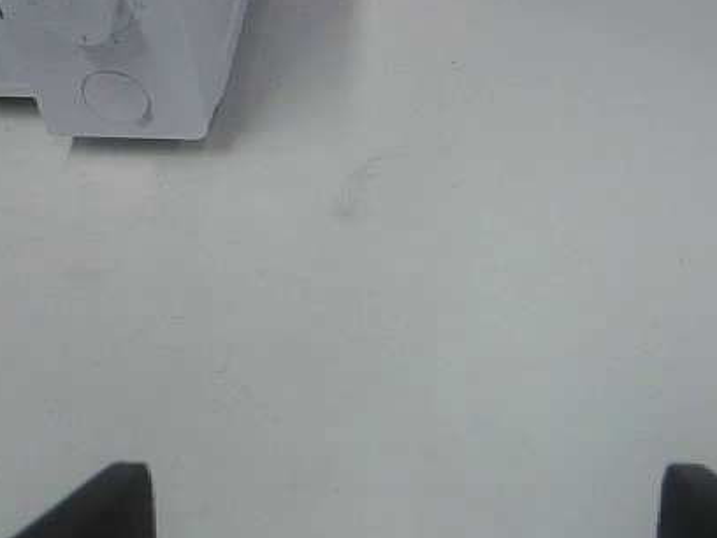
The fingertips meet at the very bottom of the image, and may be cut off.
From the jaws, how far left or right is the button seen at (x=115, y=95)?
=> Left by 15.5 cm.
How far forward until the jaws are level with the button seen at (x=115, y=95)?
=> ~39.9 cm.
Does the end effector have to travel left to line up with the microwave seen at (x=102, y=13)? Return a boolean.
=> True
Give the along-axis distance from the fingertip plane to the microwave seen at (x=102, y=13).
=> ~35.5 cm.
